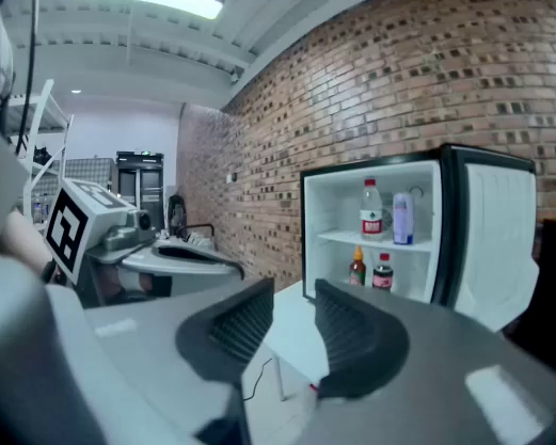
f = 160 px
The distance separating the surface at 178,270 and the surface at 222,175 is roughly 2.16 m.
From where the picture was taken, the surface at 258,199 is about 1.43 m away.
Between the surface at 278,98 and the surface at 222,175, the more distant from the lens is the surface at 222,175.
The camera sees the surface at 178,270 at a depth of 0.12 m.
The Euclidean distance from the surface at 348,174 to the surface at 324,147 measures 0.54 m.
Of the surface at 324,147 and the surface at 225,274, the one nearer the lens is the surface at 225,274.
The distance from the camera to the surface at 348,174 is 0.40 m.
